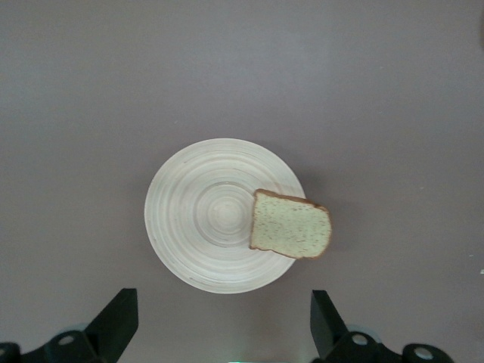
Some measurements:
[request] How far must I push the gripper forward so the fingertips line up with the plate located at 199,204? Answer in centimetres.
[reply] 39.6
[request] Under 80 cm from my fingertips to the bread located at 291,226? Yes or no?
[reply] Yes.
[request] The plate located at 199,204, left of the hand or right of it?
[reply] left
